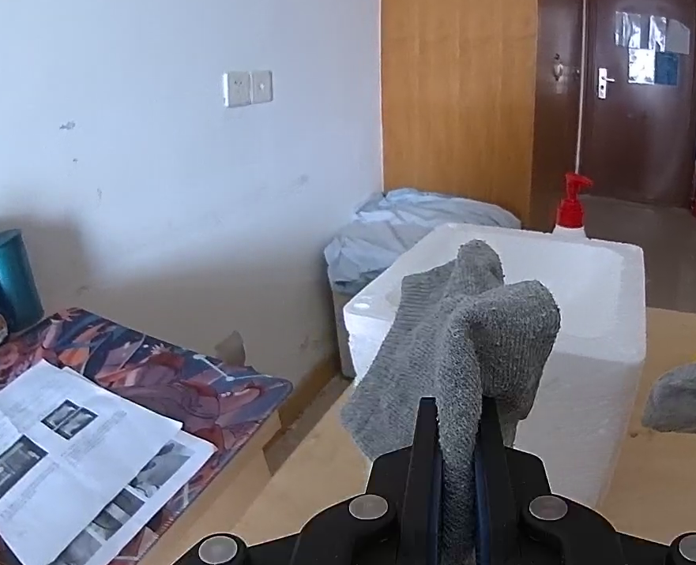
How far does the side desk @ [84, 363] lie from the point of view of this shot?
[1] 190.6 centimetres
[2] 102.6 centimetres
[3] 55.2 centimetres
[3]
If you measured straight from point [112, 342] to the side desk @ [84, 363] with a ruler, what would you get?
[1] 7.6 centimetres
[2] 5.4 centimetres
[2]
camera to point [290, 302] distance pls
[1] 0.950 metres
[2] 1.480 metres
[2]
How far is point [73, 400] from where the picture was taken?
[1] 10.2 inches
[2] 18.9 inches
[2]
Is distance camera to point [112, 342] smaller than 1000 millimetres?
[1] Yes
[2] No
[1]
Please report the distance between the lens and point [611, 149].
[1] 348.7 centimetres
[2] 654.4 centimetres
[1]
